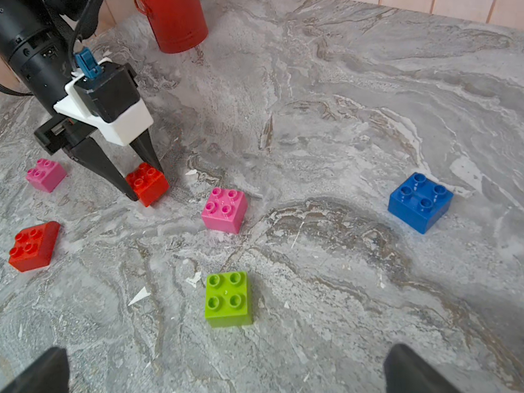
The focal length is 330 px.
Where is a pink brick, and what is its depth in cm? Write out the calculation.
Pixel: (226, 205)
Endpoints: (205, 205), (244, 214)
Size in pixels = sqrt((244 - 205)^2 + (214 - 205)^2) = 40 px
True size ≈ 3.7 cm
Distance = focal length * true size / size in pixels = 330 * 3.7 / 40 = 30.5 cm
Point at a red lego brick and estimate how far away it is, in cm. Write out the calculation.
Pixel: (30, 254)
Endpoints: (15, 240), (52, 251)
Size in pixels = sqrt((52 - 15)^2 + (251 - 240)^2) = 39 px
True size ≈ 3.8 cm
Distance = focal length * true size / size in pixels = 330 * 3.8 / 39 = 32.2 cm
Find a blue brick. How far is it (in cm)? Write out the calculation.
Pixel: (420, 201)
Endpoints: (405, 222), (433, 181)
Size in pixels = sqrt((433 - 405)^2 + (222 - 181)^2) = 50 px
True size ≈ 3.7 cm
Distance = focal length * true size / size in pixels = 330 * 3.7 / 50 = 24.4 cm
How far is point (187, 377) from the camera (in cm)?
23.9
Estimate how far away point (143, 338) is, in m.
0.26
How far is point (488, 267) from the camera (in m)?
0.23
